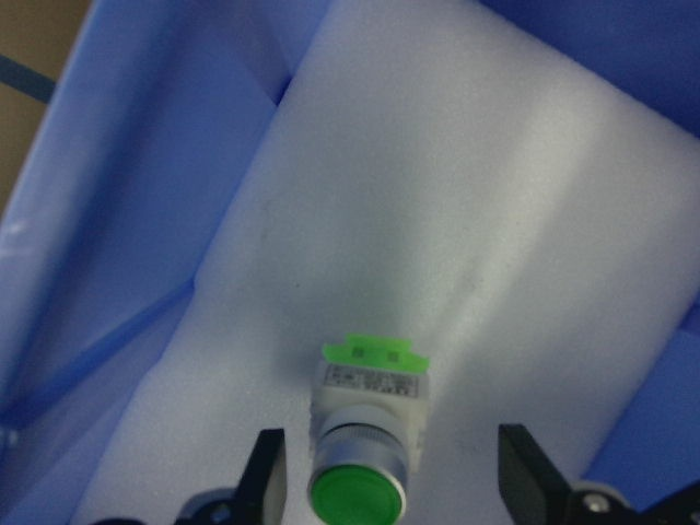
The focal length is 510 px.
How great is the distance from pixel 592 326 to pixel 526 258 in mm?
44

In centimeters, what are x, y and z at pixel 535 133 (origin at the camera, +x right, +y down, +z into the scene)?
(7.6, -5.3, 21.2)

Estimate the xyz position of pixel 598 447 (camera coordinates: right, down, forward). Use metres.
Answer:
(0.116, 0.088, 0.239)

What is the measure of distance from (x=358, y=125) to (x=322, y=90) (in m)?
0.020

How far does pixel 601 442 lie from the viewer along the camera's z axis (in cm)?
23.8

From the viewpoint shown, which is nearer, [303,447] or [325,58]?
[325,58]

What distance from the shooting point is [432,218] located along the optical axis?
8.58 inches

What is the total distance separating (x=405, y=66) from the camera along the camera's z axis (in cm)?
20.8

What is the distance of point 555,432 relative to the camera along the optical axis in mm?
234

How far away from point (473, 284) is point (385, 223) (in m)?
0.047

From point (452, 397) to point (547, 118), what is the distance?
0.422 ft

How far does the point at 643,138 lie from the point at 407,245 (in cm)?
11.0

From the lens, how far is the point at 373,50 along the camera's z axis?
0.677 feet

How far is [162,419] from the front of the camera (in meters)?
0.228

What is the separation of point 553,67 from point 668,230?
0.089m

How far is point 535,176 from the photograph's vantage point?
0.704 feet

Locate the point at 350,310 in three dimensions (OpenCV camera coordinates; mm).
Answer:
(-2, 21, 224)

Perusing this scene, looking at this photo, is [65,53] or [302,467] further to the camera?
[302,467]

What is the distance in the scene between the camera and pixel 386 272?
0.726ft

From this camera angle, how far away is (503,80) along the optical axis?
209mm
